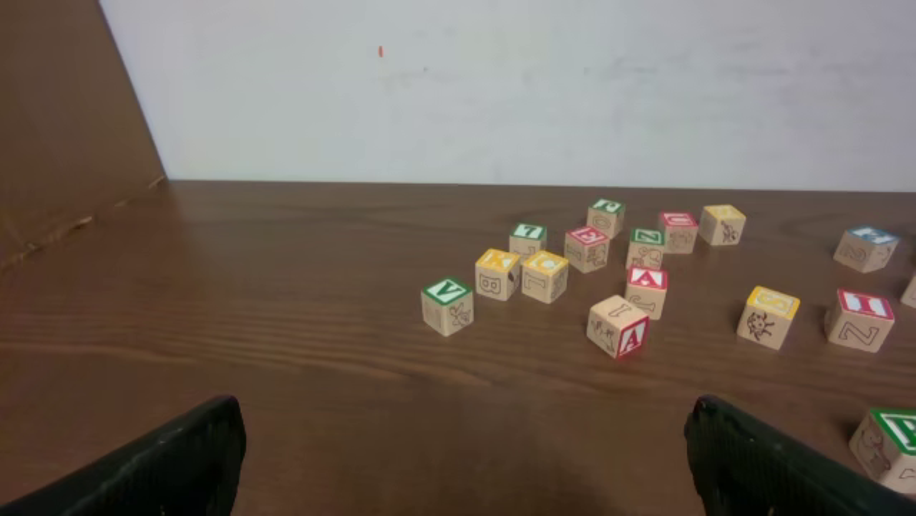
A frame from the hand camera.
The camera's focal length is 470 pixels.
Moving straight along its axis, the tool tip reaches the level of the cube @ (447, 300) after 23.3cm.
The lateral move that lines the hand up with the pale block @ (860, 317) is 28.1cm right.
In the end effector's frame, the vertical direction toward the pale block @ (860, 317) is down.
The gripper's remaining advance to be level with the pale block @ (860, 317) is 20.2cm.
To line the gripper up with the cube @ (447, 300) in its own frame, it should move 1.0cm left and 11.1cm down.
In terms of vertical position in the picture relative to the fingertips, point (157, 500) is further down.
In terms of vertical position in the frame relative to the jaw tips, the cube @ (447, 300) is further up.
